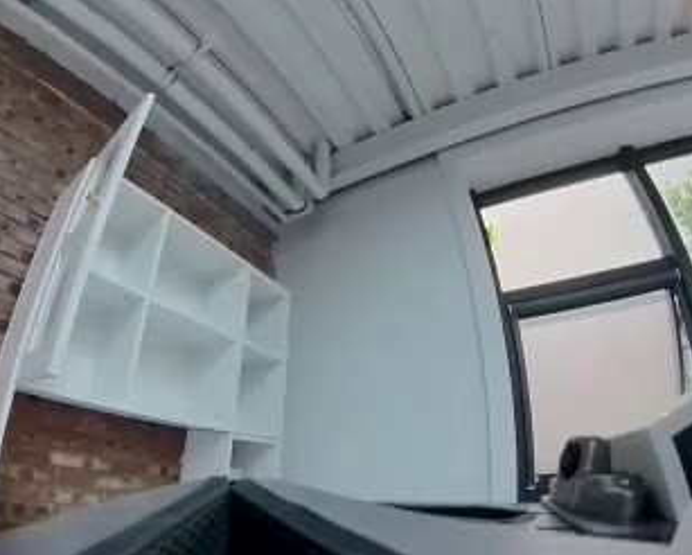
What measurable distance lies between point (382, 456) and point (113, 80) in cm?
202.2

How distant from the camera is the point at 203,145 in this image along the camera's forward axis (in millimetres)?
1573

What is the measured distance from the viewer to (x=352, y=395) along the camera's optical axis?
63.23 inches

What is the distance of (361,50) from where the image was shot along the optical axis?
170.7 centimetres

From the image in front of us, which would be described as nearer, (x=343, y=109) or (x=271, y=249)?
(x=343, y=109)

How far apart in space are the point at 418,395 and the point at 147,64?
1.820m

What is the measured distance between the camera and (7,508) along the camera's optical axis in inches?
19.55

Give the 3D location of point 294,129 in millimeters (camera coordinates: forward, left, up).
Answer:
(2075, 286, 930)

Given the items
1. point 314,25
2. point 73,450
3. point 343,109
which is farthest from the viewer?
point 343,109

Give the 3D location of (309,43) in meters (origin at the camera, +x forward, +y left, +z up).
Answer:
(1.618, 0.116, 1.200)

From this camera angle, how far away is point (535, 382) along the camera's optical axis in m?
1.666

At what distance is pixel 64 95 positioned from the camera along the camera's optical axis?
3.337ft

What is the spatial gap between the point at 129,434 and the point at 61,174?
3.346 feet

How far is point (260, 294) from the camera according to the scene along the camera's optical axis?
1525 mm

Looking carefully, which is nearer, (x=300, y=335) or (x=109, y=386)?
(x=109, y=386)

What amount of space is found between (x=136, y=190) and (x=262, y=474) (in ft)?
3.822

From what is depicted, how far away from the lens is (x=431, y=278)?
1746 millimetres

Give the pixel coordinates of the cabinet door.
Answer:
(59,323)
